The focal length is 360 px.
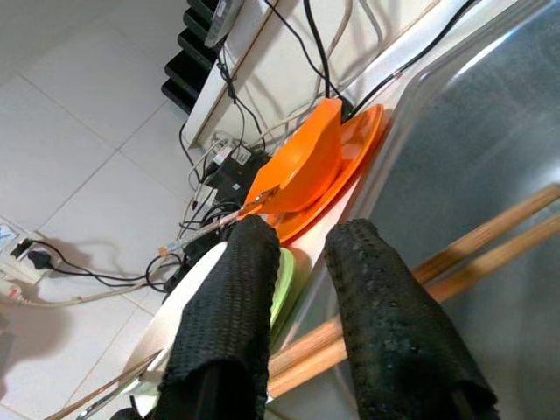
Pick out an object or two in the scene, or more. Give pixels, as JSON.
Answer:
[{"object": "sticks", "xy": [495, 257]}]

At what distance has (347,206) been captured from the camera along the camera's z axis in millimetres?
337

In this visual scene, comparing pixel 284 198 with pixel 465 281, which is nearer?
pixel 465 281

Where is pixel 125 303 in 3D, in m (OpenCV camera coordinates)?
(-0.362, 0.229, 0.814)

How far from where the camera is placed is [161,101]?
3.163 ft

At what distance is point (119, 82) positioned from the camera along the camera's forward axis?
0.926 metres

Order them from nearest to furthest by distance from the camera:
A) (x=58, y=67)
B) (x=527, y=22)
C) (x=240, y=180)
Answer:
(x=527, y=22) → (x=240, y=180) → (x=58, y=67)

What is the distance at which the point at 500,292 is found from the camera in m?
0.322

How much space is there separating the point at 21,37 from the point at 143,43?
0.929 ft

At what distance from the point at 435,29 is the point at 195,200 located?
0.585m

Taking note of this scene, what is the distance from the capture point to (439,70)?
0.374 meters

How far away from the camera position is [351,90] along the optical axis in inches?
22.00

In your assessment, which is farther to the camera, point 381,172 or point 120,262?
point 120,262

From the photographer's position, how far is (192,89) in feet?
2.705

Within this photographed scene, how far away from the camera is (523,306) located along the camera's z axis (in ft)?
1.020

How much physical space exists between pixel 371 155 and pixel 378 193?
67mm

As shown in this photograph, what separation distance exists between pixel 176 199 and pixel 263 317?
0.892m

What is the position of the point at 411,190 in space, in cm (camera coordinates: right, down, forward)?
(12.5, -1.4, 33.3)
